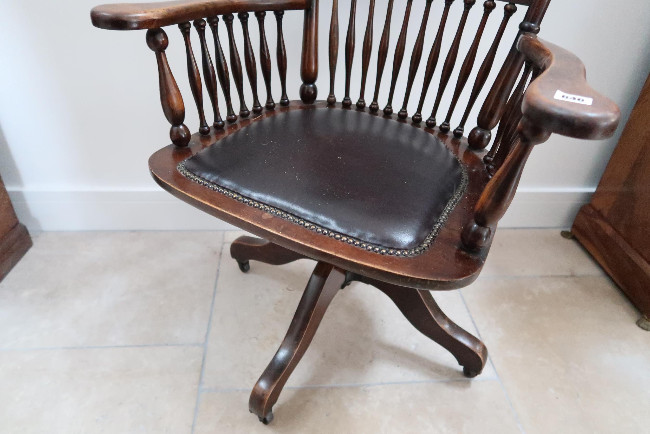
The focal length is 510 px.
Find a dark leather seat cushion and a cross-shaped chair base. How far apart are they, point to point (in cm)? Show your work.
Dark leather seat cushion: at (340, 172), depth ~ 71.3 cm
Cross-shaped chair base: at (318, 308), depth ~ 85.8 cm
Gap across the image ~ 21.9 cm
Depth gap = 85.8 - 71.3 = 14.5 cm
Total distance = sqrt(gap across the image**2 + depth gap**2) = sqrt(21.9**2 + 14.5**2) = 26.3 cm
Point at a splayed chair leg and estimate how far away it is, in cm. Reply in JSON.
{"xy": [296, 338], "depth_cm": 85.1}
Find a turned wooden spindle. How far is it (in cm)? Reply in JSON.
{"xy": [501, 188], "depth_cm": 57.7}
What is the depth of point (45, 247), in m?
1.19
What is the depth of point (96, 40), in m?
1.00
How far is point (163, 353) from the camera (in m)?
0.95
